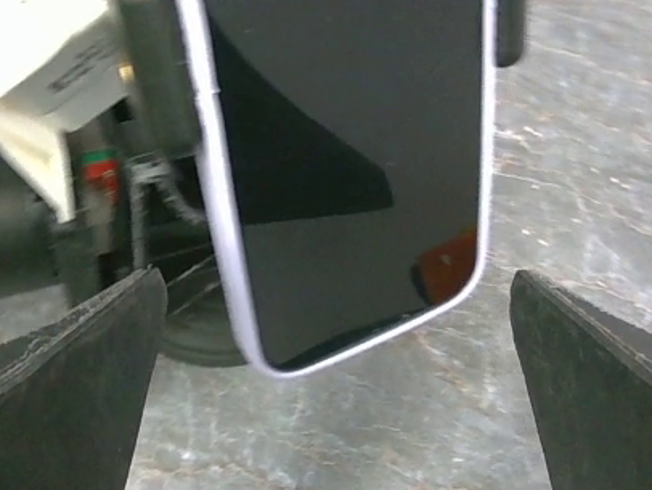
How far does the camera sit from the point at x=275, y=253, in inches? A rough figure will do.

approx. 6 in

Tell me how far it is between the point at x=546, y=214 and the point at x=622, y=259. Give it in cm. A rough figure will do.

approx. 5 cm

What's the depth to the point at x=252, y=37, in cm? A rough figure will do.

approx. 11 cm

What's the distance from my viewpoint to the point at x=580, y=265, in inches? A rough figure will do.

approx. 14 in

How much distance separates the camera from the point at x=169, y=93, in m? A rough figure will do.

approx. 0.11 m

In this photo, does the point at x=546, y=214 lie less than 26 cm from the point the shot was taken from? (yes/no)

no

